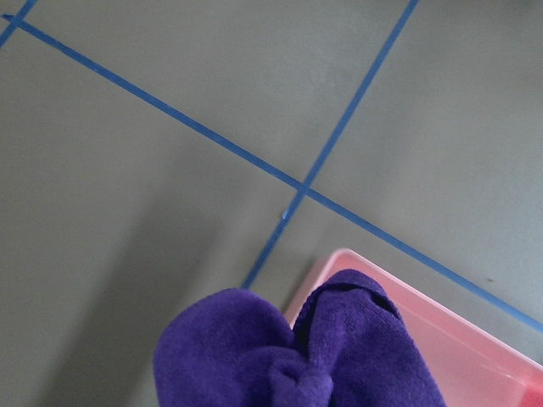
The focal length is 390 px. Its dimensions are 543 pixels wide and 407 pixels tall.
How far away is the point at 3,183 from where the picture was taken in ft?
1.458

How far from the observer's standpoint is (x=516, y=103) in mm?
520

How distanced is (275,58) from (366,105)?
0.427 ft

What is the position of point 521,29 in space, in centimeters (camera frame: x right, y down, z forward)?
(34.0, -23.7, 53.3)

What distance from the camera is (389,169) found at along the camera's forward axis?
0.493m

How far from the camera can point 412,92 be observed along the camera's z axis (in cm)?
50.7

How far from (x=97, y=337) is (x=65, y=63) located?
323 millimetres

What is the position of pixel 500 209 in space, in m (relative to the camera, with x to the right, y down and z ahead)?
(0.291, 0.010, 0.501)

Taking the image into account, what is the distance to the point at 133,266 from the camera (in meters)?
0.449

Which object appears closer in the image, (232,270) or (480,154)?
(232,270)

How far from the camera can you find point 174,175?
465 millimetres

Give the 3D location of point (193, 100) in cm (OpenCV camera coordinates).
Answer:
(-9.6, -12.4, 47.8)

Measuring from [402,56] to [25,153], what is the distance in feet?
1.568

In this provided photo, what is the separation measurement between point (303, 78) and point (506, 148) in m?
0.281

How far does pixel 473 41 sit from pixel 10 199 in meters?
0.610

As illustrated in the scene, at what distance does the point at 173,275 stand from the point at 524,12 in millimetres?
584

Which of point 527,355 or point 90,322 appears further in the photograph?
point 527,355

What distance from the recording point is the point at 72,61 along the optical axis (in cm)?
46.8

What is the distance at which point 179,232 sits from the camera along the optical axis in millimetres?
459

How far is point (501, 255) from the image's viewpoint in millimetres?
494
